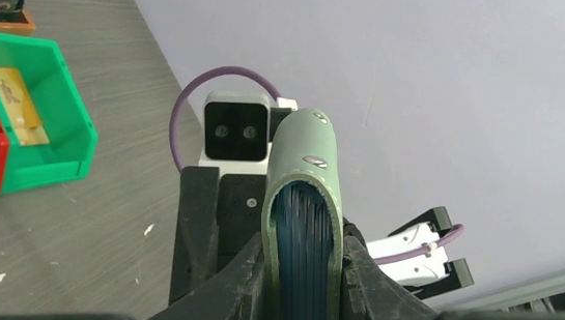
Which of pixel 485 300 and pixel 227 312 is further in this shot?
pixel 485 300

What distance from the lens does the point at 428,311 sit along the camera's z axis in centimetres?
7.9

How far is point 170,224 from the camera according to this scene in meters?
0.761

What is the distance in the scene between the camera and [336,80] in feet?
2.851

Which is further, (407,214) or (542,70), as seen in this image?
(407,214)

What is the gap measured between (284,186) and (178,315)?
0.166 ft

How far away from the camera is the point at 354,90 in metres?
0.861

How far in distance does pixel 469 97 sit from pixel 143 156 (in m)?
0.582

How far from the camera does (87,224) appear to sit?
629mm

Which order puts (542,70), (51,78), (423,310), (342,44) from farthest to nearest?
(342,44)
(542,70)
(51,78)
(423,310)

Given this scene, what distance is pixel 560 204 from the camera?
778 millimetres

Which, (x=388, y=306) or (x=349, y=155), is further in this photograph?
(x=349, y=155)

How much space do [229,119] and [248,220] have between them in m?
0.067

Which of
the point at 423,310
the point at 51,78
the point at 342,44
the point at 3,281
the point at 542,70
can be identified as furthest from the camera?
the point at 342,44

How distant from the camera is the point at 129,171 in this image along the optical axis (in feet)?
2.413

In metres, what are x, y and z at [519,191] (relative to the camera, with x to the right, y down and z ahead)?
(0.439, 0.057, 0.798)

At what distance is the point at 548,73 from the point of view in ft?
2.430

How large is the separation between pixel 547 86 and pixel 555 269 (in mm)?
345

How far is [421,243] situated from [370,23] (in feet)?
1.630

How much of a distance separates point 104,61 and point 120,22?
126 mm

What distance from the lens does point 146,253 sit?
69.1cm

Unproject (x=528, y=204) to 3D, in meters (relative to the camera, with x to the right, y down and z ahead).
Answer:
(0.455, 0.082, 0.797)

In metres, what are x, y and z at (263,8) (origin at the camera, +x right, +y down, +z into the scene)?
(-0.034, -0.292, 0.886)
